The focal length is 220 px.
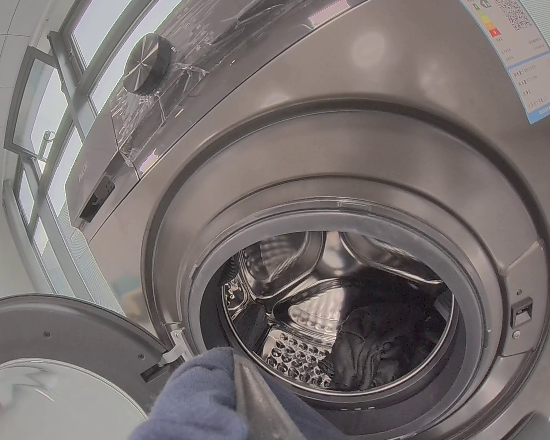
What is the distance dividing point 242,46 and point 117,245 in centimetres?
27.6

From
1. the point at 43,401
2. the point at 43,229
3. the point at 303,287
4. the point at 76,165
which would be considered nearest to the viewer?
the point at 43,401

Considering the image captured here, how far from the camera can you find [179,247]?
22.5 centimetres

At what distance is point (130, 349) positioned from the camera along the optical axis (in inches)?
8.43

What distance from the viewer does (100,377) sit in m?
0.18

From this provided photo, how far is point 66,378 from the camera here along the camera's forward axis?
0.15m

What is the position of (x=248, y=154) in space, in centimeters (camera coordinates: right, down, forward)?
(-2.0, -5.2, 17.3)

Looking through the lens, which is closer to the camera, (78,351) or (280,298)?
(78,351)

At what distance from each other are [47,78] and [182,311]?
8.781 ft

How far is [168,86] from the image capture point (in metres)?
0.16

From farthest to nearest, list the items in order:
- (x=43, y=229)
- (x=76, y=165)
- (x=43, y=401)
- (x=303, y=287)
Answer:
1. (x=43, y=229)
2. (x=303, y=287)
3. (x=76, y=165)
4. (x=43, y=401)

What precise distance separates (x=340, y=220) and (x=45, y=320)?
1.126 ft

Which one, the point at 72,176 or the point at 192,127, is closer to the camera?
the point at 192,127

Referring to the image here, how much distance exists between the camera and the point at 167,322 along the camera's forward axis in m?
0.27

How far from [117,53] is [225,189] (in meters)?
1.70

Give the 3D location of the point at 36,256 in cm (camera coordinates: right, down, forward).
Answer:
(-363.1, 49.8, 213.4)

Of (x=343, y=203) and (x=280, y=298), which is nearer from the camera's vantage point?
(x=343, y=203)

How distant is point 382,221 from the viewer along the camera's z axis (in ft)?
0.49

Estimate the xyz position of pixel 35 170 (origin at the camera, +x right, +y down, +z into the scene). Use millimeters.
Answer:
(-2874, -718, 1703)

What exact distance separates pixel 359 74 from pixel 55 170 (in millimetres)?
2697

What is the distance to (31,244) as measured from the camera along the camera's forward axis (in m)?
2.14

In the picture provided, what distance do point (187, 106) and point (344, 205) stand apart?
146 mm

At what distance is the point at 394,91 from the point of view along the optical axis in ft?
0.41
